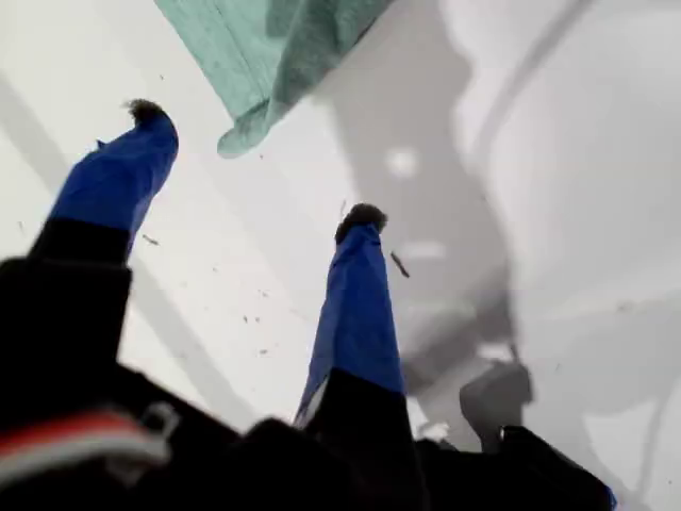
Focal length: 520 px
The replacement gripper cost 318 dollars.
I'm trying to figure out how much farther back pixel (48, 76) is than the spot at (277, 43). Any idea? Measure in millimetres.
Answer: Around 54 mm
When you look at this picture and think about how far things are from the camera, which would you say is nearer, pixel (478, 363) or pixel (404, 62)?
Answer: Pixel (404, 62)
Measure pixel (432, 168) to the spot at (277, 43), straight line. Measure in millimetres.
Answer: Around 86 mm
Which sits in front relative to the camera, pixel (308, 216) or pixel (527, 221)?
Answer: Pixel (527, 221)
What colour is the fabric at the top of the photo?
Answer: The fabric is a pale teal green.
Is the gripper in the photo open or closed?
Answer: It is open.
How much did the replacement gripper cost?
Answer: The replacement gripper cost 318 dollars.
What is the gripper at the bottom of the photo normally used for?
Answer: It is normally used for grasping and holding objects.
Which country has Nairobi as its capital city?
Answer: Nairobi is the capital of Kenya.
